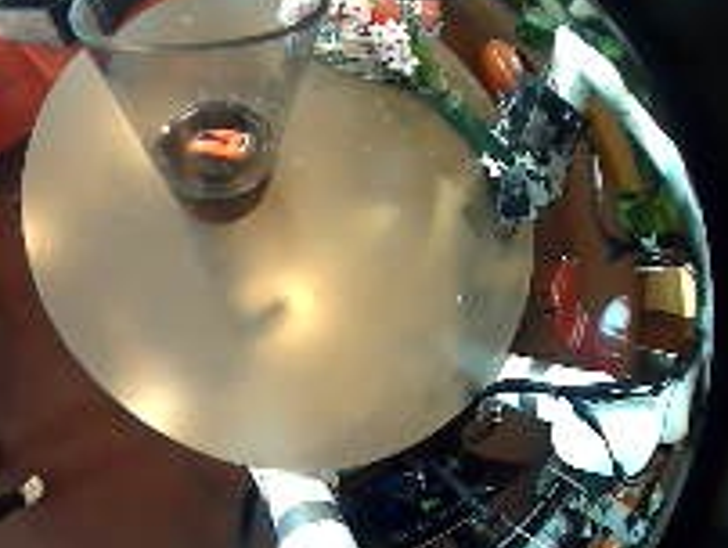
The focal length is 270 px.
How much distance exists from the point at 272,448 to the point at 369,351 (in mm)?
186

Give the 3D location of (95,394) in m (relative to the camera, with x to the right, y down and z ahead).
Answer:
(-1.026, 0.486, 0.629)

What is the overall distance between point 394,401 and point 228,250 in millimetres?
314

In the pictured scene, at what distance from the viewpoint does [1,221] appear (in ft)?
1.442

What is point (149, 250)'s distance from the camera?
0.243 m

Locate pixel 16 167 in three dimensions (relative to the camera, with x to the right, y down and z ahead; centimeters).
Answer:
(-141.4, -61.0, 48.0)

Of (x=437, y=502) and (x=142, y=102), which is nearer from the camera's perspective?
(x=142, y=102)

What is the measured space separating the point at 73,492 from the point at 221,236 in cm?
154.5

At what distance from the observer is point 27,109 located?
40.4cm

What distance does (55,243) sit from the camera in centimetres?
18.0

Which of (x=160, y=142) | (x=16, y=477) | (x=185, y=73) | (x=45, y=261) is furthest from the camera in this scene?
(x=16, y=477)

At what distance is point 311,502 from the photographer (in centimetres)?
27.5

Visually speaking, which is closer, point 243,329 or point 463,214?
point 243,329

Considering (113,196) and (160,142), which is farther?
(113,196)

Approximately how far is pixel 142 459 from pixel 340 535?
1107mm

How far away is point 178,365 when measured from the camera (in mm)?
248

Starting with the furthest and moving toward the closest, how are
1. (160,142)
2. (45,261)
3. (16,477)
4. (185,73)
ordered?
(16,477) → (45,261) → (160,142) → (185,73)

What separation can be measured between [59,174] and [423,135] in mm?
545

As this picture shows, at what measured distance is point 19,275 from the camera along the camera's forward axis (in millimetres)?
489

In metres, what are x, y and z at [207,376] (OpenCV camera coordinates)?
(-0.177, 0.123, 0.265)

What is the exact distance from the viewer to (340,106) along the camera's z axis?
385 millimetres

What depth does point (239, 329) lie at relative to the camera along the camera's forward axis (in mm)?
289

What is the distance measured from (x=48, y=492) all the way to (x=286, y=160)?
1.795m
